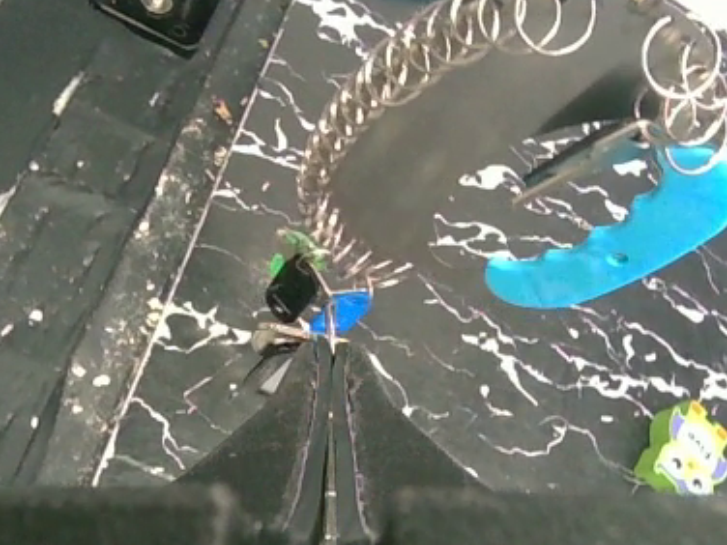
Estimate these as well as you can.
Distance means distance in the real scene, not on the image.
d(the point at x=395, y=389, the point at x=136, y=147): 204 millimetres
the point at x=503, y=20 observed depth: 144 millimetres
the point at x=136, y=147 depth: 429 millimetres
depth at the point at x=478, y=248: 511 millimetres
